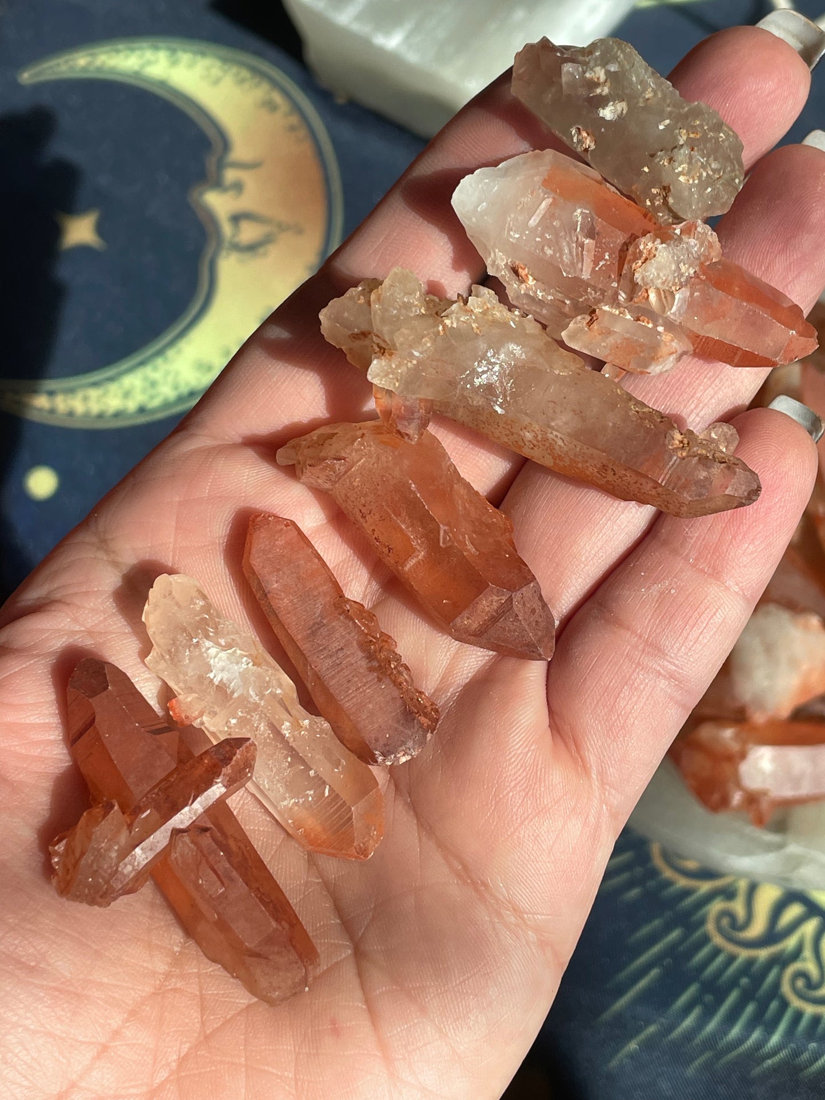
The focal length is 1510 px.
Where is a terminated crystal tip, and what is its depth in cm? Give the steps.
Pixel: (192, 853)
Edges: (69, 681), (290, 994)
Size in the image = √((290 - 69)² + (994 - 681)²) = 383 px
Real size ≈ 4.3 cm
Distance = focal length · real size / size in the image = 1510 · 4.3 / 383 = 17.0 cm
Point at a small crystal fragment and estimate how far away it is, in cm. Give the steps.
Pixel: (539, 398)
Edges: (338, 299), (750, 500)
Size in the image = √((750 - 338)² + (500 - 299)²) = 458 px
Real size ≈ 5.6 cm
Distance = focal length · real size / size in the image = 1510 · 5.6 / 458 = 18.5 cm
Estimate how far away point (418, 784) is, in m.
0.18
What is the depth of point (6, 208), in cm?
26.3
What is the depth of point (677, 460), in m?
0.18
